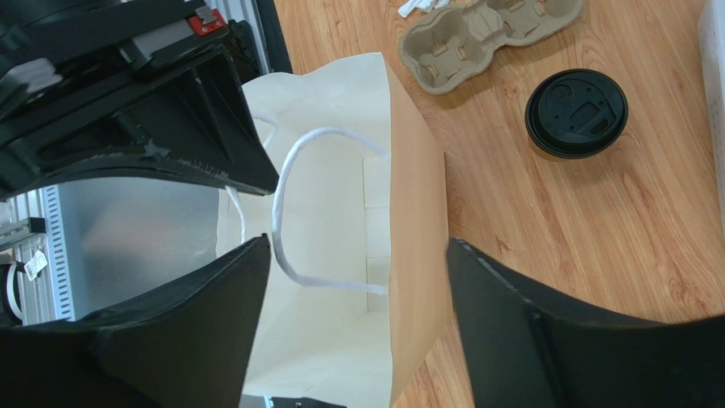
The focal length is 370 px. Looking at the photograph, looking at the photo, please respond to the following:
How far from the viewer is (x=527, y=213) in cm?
44.3

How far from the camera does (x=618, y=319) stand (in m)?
0.070

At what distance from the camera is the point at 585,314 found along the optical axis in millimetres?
72

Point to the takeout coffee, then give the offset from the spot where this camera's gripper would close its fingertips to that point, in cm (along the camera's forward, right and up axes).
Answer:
(576, 113), offset (19.8, 21.0, 10.3)

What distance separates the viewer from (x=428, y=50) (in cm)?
49.0

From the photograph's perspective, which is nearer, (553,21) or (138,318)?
(138,318)

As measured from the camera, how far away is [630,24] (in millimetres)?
430

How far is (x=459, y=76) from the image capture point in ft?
1.437

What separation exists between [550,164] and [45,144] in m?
0.468

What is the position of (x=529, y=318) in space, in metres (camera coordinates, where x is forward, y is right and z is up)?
(0.075, 0.036, -0.024)

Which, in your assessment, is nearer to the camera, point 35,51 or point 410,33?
point 35,51

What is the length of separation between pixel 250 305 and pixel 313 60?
49.3 centimetres

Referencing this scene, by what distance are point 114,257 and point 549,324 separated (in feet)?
2.350

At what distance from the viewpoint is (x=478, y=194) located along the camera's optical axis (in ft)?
1.515

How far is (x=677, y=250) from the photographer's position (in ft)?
1.297

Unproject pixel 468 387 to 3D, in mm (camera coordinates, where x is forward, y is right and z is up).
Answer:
(443, 135, -226)
